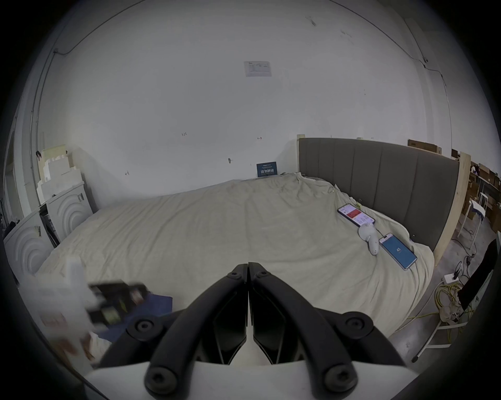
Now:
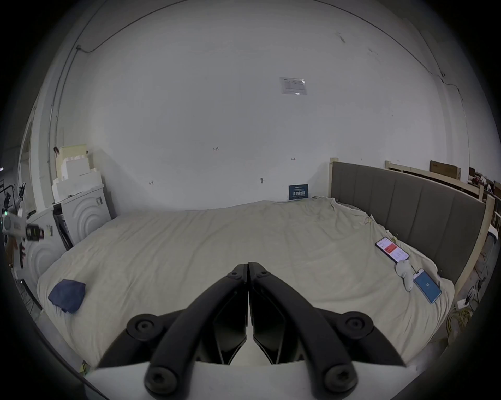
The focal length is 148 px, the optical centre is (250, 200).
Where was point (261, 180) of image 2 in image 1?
[229, 160]
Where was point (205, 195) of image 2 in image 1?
[177, 179]
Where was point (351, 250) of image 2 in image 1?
[309, 216]
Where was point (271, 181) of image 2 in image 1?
[239, 161]
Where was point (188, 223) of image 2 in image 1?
[160, 205]
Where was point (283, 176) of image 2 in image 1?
[250, 154]
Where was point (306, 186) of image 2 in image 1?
[274, 163]
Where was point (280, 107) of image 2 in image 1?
[245, 90]
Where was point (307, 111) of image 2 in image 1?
[272, 91]
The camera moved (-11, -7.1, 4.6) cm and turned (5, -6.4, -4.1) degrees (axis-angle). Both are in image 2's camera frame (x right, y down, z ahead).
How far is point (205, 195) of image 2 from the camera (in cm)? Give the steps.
Match in image 1: (177, 179)
Lens distortion: too large to triangulate
Depth: about 119.5 cm
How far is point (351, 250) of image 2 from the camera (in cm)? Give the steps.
Match in image 1: (309, 216)
Lens distortion: too large to triangulate
Depth: about 48.2 cm
